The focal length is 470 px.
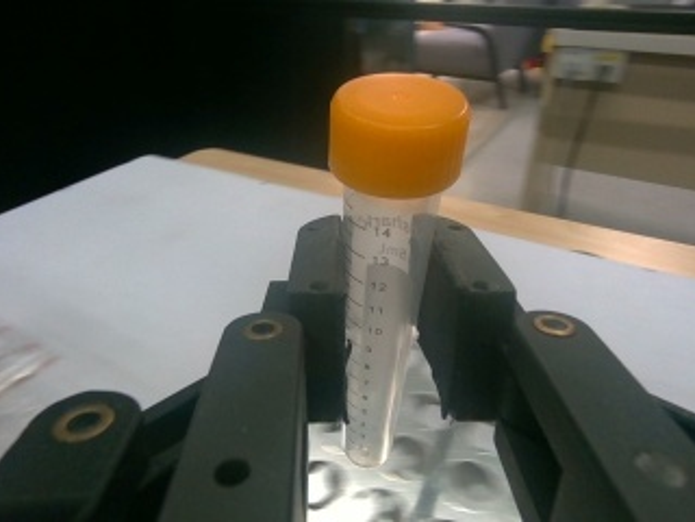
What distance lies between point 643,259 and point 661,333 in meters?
0.131

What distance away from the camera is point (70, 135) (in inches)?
32.38

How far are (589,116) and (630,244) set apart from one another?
3.593ft

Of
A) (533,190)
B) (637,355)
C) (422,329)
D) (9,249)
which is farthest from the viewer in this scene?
(533,190)

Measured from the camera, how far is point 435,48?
10.568ft

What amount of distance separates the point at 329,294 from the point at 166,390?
0.250 meters

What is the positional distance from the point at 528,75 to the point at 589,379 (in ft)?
14.395

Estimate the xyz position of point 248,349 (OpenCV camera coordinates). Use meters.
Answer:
(-0.014, 0.013, 0.069)

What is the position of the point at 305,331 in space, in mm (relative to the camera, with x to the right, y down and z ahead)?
(-7, 12, 78)

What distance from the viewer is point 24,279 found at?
0.391 m

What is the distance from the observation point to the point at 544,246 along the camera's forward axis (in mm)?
424

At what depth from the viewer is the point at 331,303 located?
0.253ft

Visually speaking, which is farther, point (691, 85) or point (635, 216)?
point (635, 216)

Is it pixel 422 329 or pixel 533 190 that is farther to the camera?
pixel 533 190

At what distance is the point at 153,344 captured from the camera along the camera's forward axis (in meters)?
0.325

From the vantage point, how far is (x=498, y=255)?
0.411m

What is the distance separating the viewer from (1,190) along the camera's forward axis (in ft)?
2.428

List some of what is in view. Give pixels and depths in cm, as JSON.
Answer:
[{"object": "orange cap", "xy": [398, 120], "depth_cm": 6.7}]
